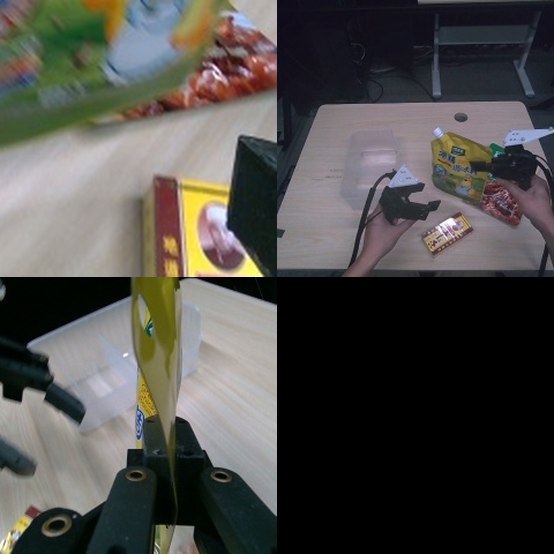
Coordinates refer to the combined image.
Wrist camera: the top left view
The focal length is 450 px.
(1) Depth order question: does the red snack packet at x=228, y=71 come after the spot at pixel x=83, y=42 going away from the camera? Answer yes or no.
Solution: yes
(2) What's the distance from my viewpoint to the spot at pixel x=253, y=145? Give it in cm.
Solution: approximately 10.1 centimeters
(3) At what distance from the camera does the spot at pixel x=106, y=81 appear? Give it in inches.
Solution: approximately 7.1 inches
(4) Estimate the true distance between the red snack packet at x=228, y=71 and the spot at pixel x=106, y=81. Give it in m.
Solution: approximately 0.141 meters
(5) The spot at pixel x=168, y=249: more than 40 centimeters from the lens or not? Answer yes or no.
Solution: no
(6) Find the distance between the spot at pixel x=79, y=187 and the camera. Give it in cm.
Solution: approximately 22.6 centimeters
